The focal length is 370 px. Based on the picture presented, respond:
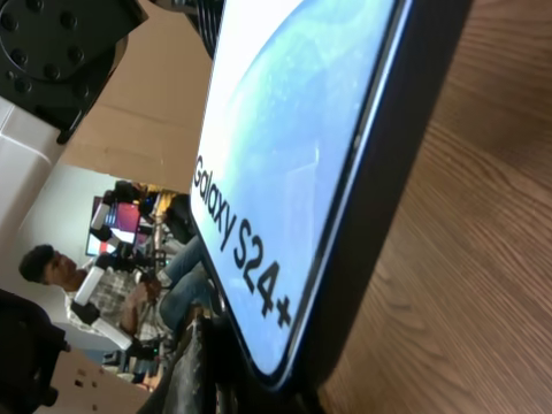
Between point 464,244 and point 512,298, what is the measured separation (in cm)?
6.1

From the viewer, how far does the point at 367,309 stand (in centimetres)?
44.7

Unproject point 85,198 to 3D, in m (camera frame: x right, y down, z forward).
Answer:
(-1.885, -0.084, 3.507)

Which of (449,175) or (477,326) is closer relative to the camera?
(477,326)

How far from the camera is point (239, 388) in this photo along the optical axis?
0.213 ft

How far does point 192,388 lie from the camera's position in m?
0.062

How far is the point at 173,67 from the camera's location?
0.830 metres

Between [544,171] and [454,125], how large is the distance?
4.11 inches

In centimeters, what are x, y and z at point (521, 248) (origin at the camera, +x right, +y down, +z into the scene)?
(18.6, 3.2, 30.5)

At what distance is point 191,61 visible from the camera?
0.828 m

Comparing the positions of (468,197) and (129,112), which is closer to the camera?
(468,197)

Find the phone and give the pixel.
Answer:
(298,150)

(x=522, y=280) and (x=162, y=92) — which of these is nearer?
(x=522, y=280)

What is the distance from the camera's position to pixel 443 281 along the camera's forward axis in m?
0.361

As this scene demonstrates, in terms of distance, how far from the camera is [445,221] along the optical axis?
1.224 feet

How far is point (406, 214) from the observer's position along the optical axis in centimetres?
42.3

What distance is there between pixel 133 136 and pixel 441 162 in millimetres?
748
